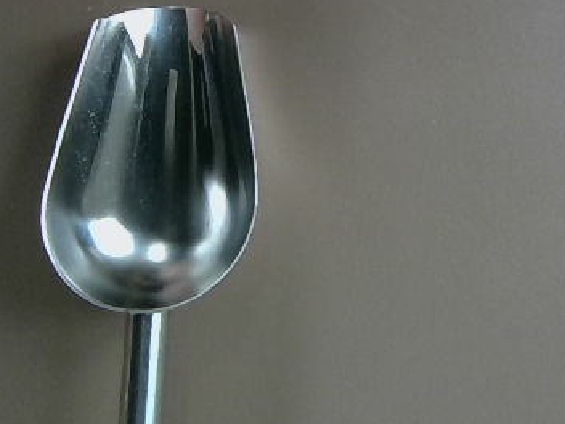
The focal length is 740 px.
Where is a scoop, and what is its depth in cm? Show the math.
Position in the image: (151, 180)
Endpoints: (41, 219), (230, 268)
Size in the image = √((230 − 41)² + (268 − 219)²) = 195 px
True size ≈ 8.9 cm
Depth = focal length × true size ÷ size in the image = 740 × 8.9 ÷ 195 = 33.8 cm
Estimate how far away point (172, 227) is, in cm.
35.0
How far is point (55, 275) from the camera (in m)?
0.372
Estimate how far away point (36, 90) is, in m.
0.377
